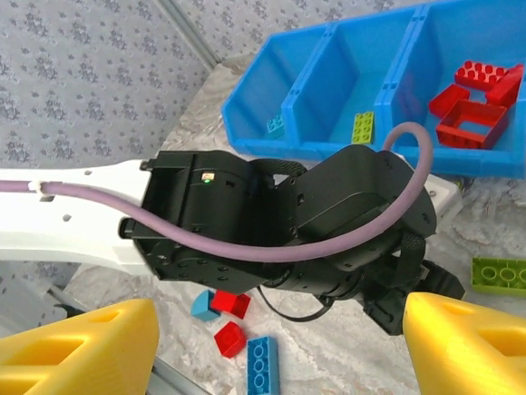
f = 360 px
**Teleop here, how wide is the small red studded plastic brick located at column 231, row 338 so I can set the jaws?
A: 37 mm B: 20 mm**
A

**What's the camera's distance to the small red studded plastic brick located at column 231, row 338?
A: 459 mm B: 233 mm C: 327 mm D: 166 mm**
A

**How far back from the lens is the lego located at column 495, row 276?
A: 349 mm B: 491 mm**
A

